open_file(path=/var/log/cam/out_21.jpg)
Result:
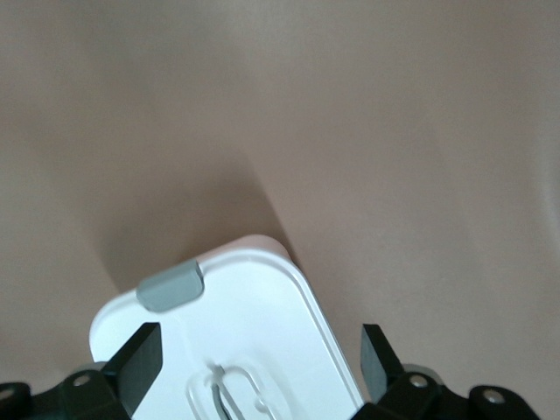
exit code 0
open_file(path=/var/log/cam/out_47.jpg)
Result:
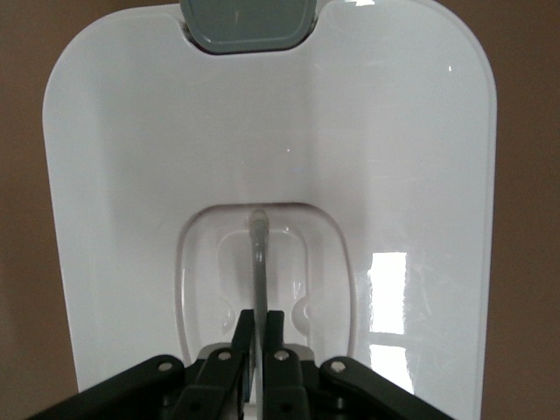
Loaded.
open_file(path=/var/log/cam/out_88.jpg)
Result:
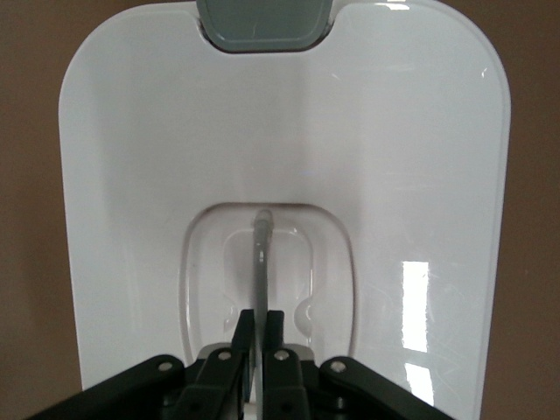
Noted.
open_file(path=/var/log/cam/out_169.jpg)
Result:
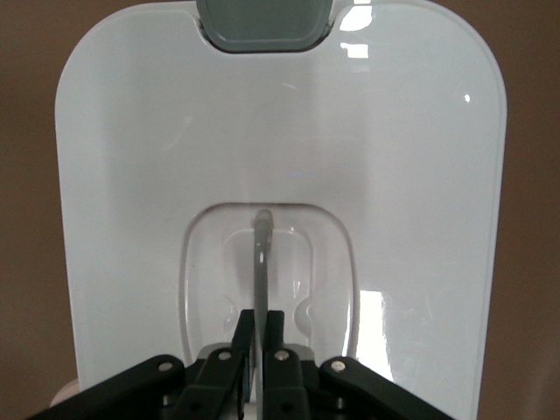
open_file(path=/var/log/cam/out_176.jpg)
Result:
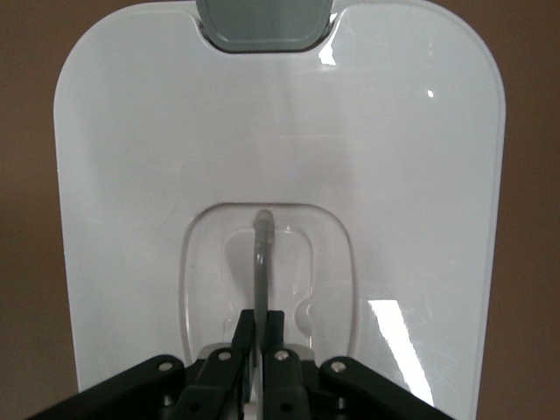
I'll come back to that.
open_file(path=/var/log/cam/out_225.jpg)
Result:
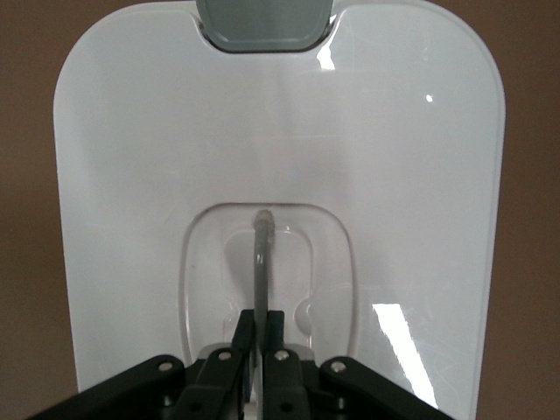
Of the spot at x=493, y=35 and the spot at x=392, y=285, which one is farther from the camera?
spot at x=493, y=35
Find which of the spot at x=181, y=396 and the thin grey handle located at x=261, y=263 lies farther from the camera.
thin grey handle located at x=261, y=263
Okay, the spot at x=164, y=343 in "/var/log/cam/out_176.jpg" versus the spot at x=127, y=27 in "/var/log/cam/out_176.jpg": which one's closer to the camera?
spot at x=127, y=27 in "/var/log/cam/out_176.jpg"
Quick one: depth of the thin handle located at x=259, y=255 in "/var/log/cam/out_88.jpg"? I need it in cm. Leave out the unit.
17.9
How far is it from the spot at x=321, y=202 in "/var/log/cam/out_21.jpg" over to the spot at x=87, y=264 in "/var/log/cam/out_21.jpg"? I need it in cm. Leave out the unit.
34.3
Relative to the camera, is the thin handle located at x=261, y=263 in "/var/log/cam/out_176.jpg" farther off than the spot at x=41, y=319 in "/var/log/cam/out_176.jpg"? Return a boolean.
false
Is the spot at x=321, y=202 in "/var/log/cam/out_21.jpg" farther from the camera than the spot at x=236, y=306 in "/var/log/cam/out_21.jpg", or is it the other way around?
spot at x=321, y=202 in "/var/log/cam/out_21.jpg"
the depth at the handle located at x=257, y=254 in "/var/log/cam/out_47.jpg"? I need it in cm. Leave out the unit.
17.4
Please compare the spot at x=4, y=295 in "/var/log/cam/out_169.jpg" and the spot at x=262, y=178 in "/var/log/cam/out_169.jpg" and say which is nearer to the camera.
spot at x=262, y=178 in "/var/log/cam/out_169.jpg"
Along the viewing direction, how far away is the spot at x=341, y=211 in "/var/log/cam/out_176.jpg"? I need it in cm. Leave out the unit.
16.7
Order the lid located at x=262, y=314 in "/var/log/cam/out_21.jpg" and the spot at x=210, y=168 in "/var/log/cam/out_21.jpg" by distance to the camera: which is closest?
lid located at x=262, y=314 in "/var/log/cam/out_21.jpg"
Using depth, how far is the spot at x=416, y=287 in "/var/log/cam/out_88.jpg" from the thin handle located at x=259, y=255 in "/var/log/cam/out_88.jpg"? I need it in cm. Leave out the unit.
8.8
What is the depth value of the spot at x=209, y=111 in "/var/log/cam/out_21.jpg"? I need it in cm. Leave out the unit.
42.9
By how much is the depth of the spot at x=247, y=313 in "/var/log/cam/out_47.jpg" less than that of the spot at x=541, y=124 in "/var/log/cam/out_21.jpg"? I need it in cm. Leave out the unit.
26.8
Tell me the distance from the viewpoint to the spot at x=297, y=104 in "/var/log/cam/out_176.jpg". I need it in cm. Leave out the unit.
16.1
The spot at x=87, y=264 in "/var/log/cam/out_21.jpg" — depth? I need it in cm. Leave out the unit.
48.0
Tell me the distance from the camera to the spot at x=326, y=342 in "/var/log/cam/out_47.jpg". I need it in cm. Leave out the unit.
18.3
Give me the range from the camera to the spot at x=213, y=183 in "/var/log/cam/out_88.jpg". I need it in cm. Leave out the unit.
18.7
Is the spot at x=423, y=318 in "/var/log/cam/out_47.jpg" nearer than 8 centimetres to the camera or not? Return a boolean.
false
